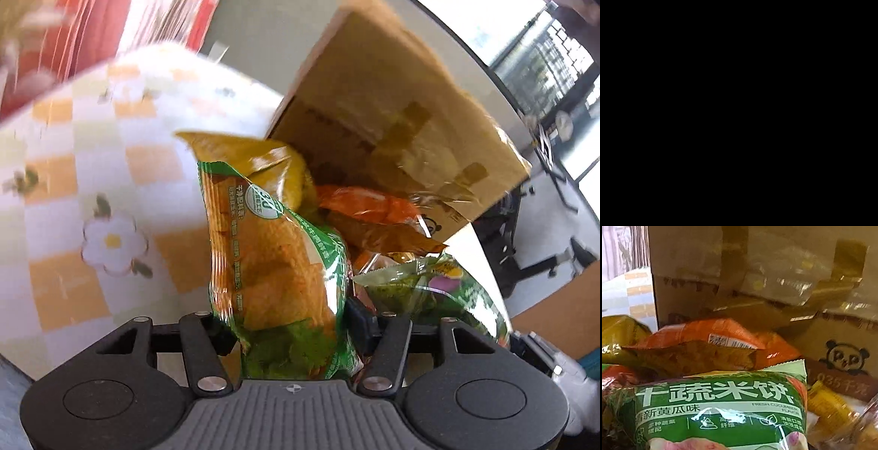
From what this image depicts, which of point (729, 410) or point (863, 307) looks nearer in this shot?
point (729, 410)

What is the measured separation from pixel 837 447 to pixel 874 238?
0.185 m

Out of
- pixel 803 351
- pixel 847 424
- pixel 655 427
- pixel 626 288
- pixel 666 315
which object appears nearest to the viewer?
pixel 655 427

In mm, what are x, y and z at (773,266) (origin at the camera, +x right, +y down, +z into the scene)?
(32, -68, 277)

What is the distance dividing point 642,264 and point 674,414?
0.759 m

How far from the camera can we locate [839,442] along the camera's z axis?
249 millimetres

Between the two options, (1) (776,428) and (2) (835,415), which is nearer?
(1) (776,428)

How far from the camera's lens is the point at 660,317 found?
1.228ft

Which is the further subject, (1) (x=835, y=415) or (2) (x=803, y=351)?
(2) (x=803, y=351)

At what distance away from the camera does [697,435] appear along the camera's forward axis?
0.342 ft

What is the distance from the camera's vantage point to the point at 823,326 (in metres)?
0.286

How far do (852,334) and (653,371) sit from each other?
0.191 metres

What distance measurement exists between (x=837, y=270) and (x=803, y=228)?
0.048m

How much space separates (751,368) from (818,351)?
10.4 cm

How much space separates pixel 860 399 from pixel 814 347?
79 mm

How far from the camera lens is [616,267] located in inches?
27.98

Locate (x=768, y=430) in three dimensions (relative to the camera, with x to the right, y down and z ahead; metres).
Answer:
(0.011, 0.034, 0.107)

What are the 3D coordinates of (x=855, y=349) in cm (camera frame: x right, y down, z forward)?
(11.5, 1.0, 28.3)

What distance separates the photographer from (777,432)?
0.107 meters

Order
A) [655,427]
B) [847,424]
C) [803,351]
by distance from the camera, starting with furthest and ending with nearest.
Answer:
[803,351], [847,424], [655,427]

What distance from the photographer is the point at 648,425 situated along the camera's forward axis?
0.110 m

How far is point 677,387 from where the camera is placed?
0.122 meters

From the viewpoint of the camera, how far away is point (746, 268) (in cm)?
28.9
